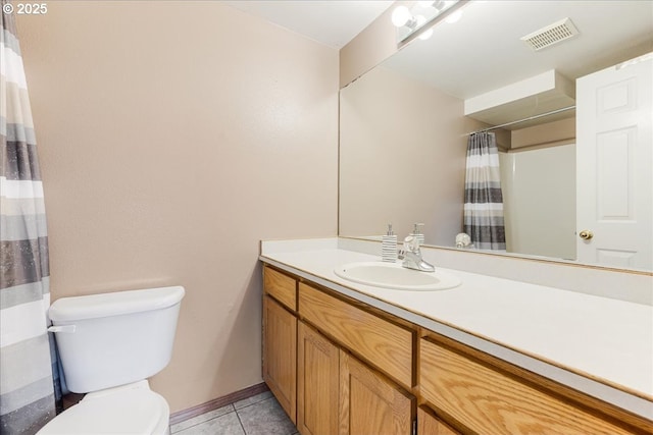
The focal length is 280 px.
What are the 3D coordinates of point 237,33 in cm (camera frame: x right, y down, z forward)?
(-50, -104, 157)

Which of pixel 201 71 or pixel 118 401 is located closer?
pixel 118 401

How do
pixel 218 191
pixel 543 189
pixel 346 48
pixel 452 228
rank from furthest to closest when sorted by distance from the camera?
1. pixel 346 48
2. pixel 218 191
3. pixel 452 228
4. pixel 543 189

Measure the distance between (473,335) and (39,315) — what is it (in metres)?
1.43

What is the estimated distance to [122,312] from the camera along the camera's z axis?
3.61ft

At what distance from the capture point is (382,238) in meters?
1.52

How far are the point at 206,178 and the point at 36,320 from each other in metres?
0.85

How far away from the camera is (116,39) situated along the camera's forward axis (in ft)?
4.19

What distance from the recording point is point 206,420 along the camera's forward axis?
1.45 m

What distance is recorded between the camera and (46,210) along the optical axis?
115 centimetres

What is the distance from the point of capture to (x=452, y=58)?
4.48ft

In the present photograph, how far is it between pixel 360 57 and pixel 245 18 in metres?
0.72

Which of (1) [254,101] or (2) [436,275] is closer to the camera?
(2) [436,275]

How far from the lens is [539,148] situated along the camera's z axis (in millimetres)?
1003

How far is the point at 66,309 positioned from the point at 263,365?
1.00 meters

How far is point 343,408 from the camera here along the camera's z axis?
96 centimetres

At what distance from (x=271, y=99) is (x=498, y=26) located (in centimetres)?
117

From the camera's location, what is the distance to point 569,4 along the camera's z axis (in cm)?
92

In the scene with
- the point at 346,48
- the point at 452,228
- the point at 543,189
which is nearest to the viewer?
the point at 543,189

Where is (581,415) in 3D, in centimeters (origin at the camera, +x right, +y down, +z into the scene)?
(40, 31, 44)

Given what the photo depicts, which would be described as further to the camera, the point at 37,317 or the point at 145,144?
the point at 145,144

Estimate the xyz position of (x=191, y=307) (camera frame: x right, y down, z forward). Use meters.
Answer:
(-0.70, 0.47, 1.45)

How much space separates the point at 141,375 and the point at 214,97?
136 cm
